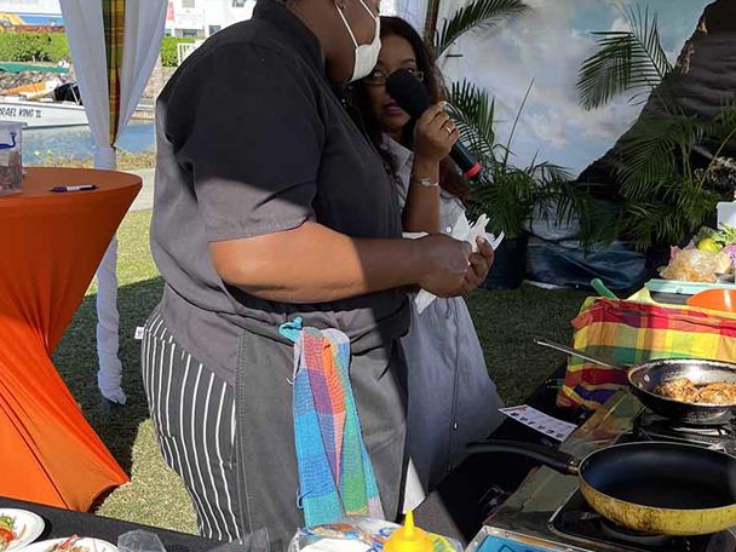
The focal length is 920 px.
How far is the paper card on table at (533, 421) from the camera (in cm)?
183.9
